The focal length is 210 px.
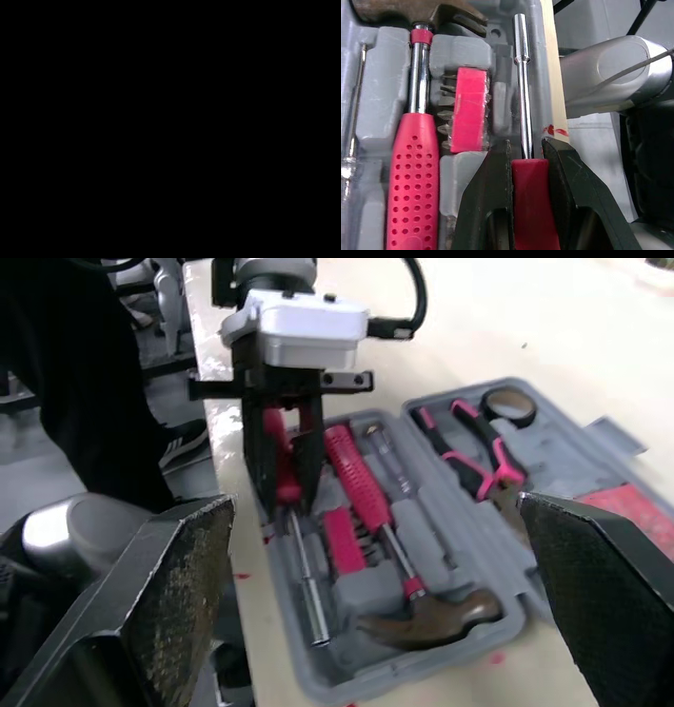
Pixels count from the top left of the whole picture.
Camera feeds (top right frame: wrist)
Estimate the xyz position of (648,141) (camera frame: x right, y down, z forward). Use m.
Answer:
(0.161, 0.017, 0.233)

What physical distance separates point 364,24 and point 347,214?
0.325ft

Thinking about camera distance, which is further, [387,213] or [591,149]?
[591,149]

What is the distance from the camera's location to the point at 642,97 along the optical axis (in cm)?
23.8

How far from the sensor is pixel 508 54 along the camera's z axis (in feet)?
0.408

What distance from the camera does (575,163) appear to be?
0.073 m

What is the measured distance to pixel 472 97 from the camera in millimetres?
108

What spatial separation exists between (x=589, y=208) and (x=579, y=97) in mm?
232

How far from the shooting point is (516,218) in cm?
7.8

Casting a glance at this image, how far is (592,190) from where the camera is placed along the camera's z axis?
0.063 meters

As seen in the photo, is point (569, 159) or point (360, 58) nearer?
point (569, 159)

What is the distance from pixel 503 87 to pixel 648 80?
0.197 metres

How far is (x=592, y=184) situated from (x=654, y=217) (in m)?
0.231

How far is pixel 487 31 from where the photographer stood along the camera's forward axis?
0.441ft

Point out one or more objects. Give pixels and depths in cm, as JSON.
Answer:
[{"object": "pink bit holder", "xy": [470, 109], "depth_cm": 10.7}, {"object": "pink-handled hammer", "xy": [419, 156], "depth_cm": 9.8}]

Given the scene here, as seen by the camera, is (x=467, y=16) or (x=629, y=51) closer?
(x=467, y=16)

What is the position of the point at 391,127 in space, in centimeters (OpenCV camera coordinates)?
(-5.7, 0.0, 9.8)

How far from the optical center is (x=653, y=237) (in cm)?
21.2
